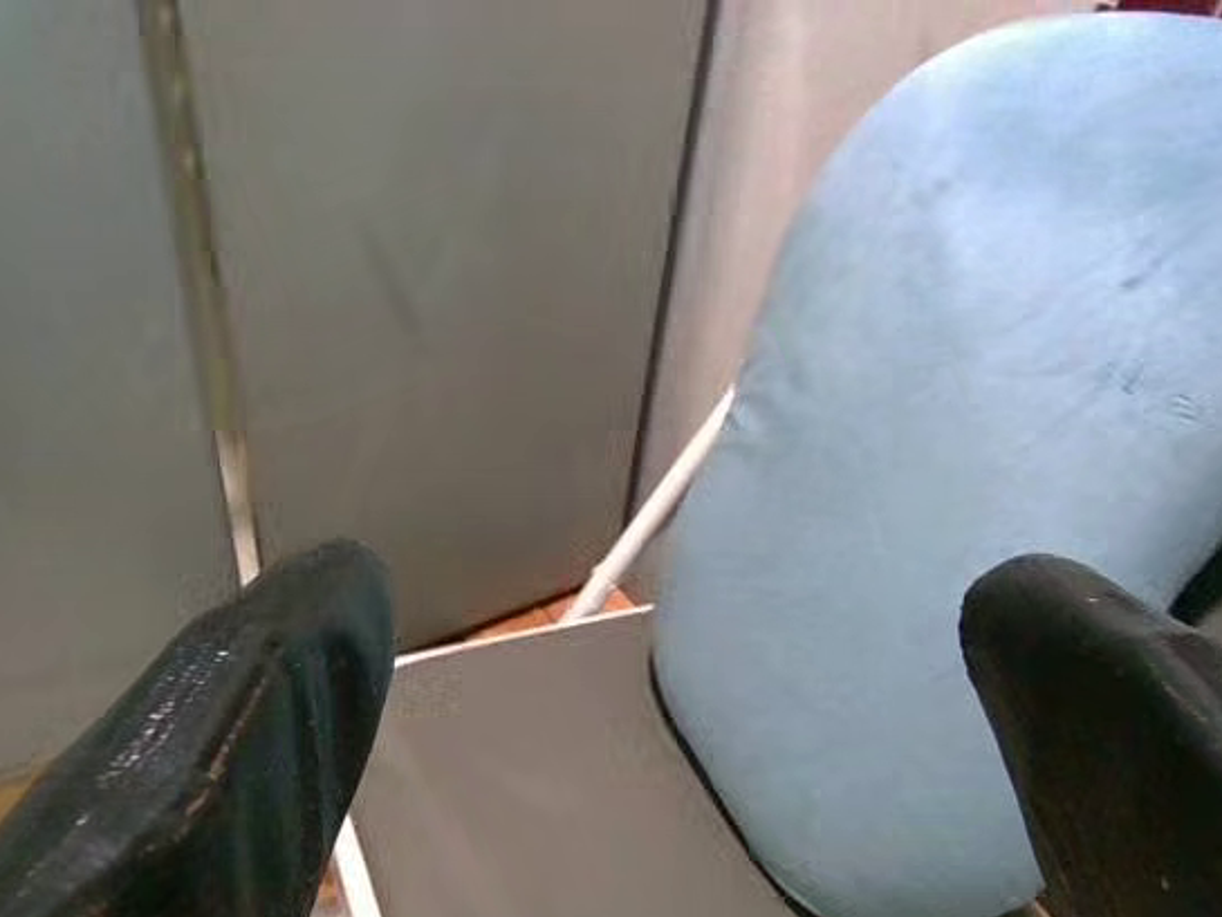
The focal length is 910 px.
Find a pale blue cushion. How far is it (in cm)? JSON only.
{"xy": [1041, 337], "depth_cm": 40.7}
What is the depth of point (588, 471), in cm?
93.6
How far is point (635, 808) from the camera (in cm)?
55.0
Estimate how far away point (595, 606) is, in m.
0.729
